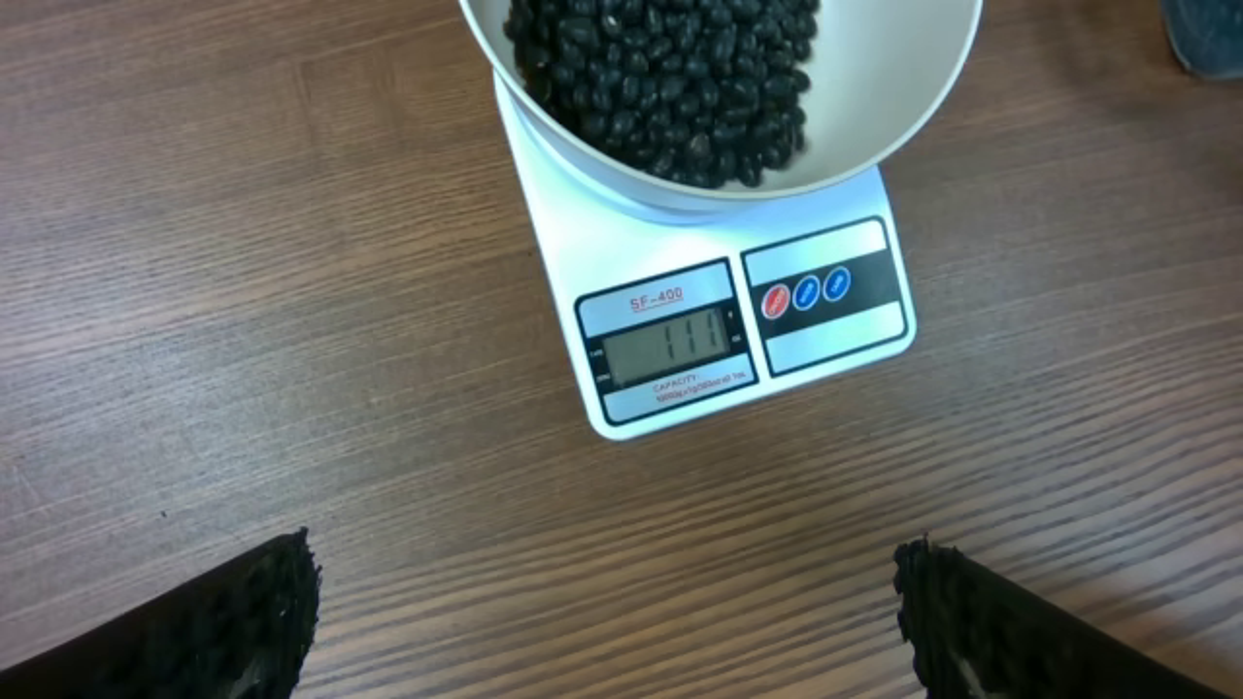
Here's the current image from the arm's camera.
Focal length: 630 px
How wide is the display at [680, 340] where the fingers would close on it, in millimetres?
about 20 mm
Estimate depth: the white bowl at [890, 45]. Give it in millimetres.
about 227 mm
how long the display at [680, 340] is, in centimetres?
about 5.0 cm
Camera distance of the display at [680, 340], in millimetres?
about 263 mm
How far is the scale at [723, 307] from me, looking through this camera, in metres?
about 0.265 m
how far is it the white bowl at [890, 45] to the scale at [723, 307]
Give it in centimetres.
about 11.4 cm
